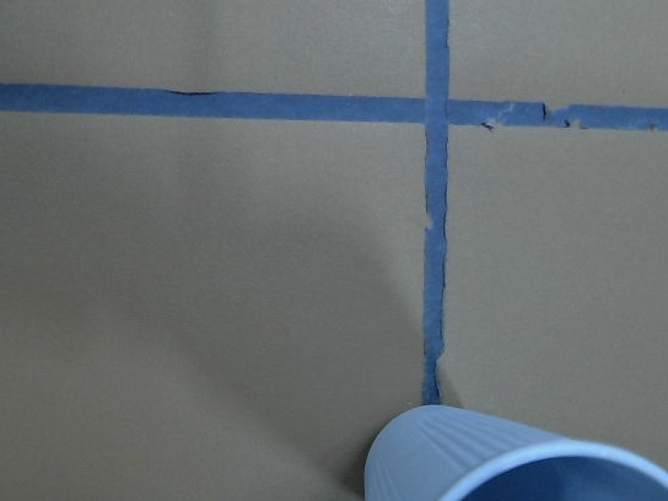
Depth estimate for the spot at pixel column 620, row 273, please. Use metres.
0.248 metres
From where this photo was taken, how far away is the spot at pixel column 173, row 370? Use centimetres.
21.9 centimetres
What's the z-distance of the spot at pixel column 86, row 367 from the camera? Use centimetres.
21.4 centimetres
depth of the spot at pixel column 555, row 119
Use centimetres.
24.0 centimetres
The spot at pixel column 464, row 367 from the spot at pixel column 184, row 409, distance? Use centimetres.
11.5 centimetres
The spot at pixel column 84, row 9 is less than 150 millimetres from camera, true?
no
